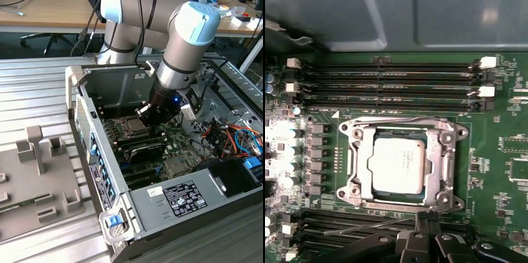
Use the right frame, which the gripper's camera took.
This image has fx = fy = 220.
From the camera, how far is the green motherboard at <514, 137>? -> That's 0.168 meters.
Check whether the distance from the camera to the thin metal locking lever at <367, 226> is below 0.3 meters. -> yes
Depth difference? pixel <418, 34> vs. pixel <342, 8>. -> Estimated 0.022 meters.
How far from the thin metal locking lever at <367, 226> is the silvery cpu cover at <358, 164>? -> My estimate is 0.051 meters.
Give the depth of the silvery cpu cover at <358, 164> relative to the camera. -> It's about 0.172 meters away.
